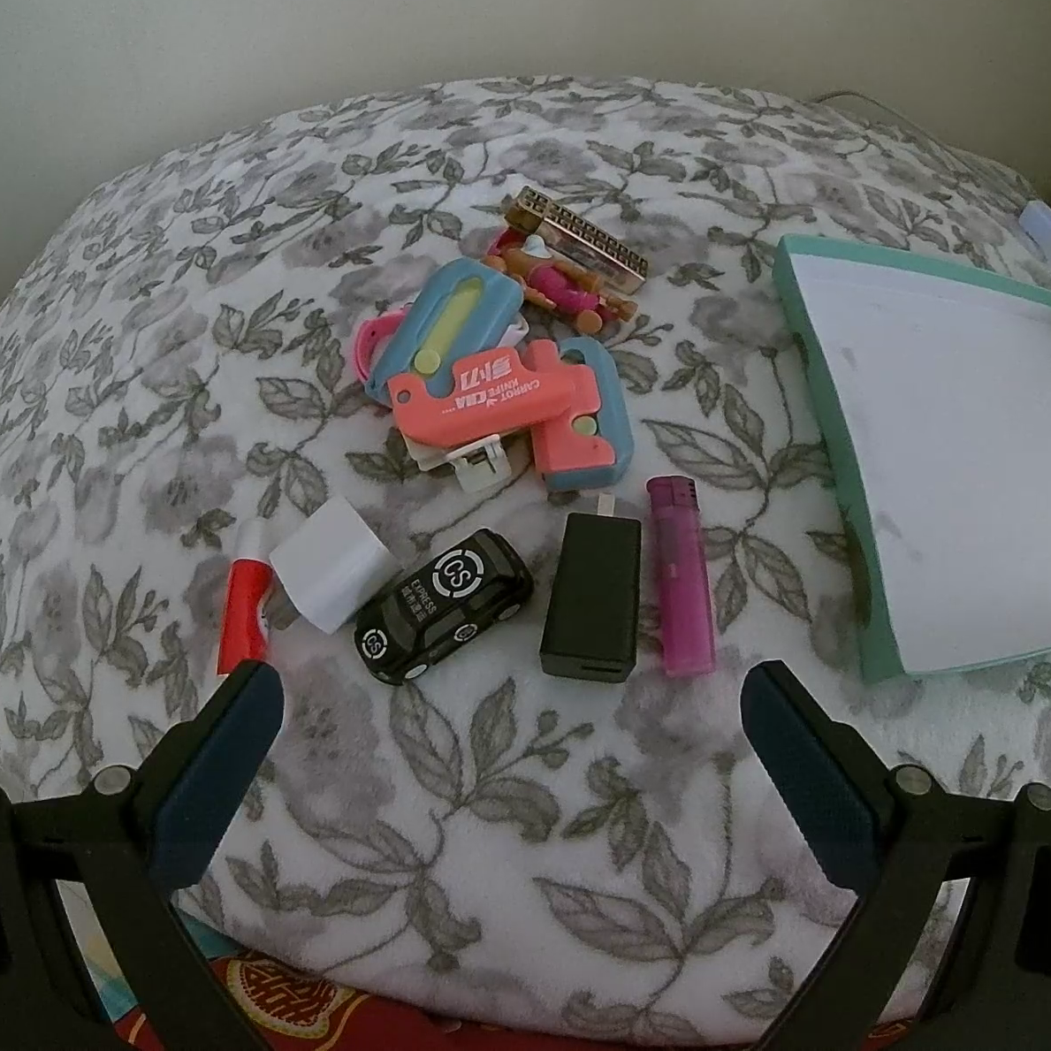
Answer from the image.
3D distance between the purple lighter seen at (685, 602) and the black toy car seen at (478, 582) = 0.077 m
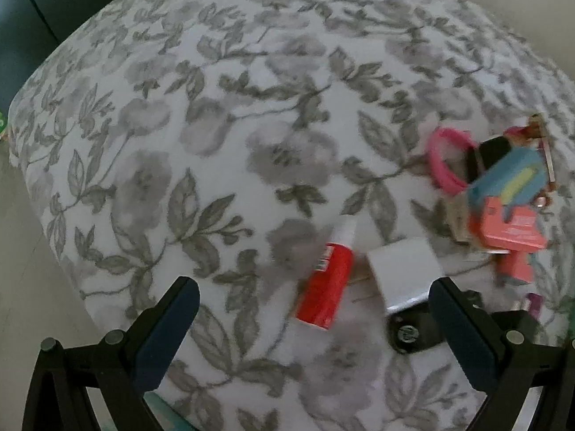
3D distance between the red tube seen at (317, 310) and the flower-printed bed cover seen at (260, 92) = 0.186 m
